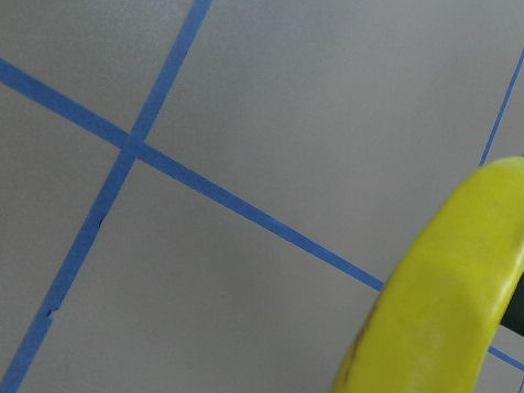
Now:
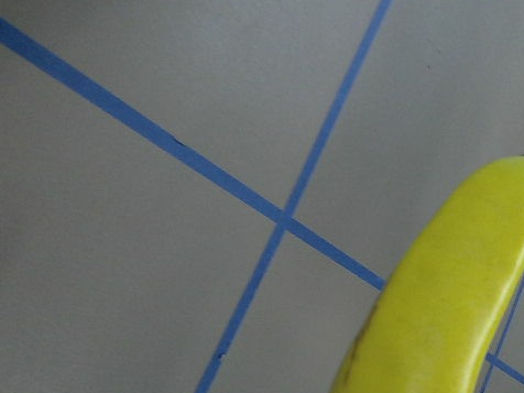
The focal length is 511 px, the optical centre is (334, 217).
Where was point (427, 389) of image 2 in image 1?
moved
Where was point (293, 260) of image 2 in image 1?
[149, 196]
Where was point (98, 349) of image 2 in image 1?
out of view
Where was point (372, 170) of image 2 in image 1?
[254, 90]
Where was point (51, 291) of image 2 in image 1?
out of view
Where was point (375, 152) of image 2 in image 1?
[257, 68]
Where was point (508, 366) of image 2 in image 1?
hidden
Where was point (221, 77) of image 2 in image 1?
out of view
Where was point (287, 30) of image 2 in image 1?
out of view
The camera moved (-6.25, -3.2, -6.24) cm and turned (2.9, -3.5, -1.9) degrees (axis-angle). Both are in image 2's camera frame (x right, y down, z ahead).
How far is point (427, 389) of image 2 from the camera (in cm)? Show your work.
In image 1: it moved, so can't triangulate
Depth ≈ 11.6 cm
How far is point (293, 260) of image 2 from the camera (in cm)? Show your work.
In image 1: (149, 196)
Lens distortion: small
Without the rotation = (149, 196) rotated by (-2.9, 3.5, 1.9) degrees = (184, 217)
Parallax in x = 184 - 293 = -109 px
Pixels from centre = 184 - 334 = -150 px
Depth = (focal length · move right - pixels from centre · move ahead) / parallax = (511 · (-6.25) - (-150) · (-6.24)) / (-109) = (-3193.75 - 936) / (-109) = -4129.75 / (-109) = 37.9 cm
